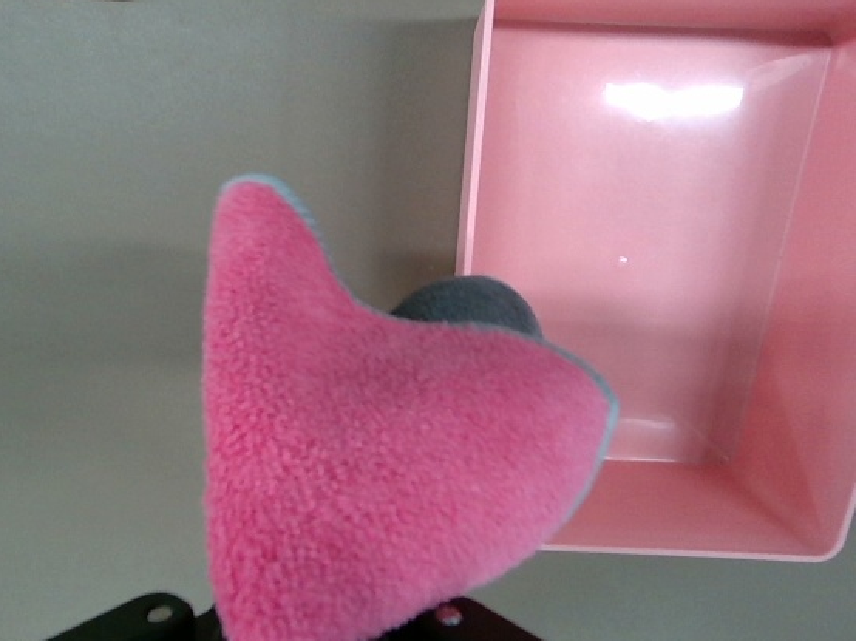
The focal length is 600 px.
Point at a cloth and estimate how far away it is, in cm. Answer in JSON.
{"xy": [376, 468], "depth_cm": 11.1}
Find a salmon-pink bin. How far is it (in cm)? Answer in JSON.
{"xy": [672, 271], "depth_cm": 41.0}
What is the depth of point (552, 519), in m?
0.121
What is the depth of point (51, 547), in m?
0.485
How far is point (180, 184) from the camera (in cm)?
40.2
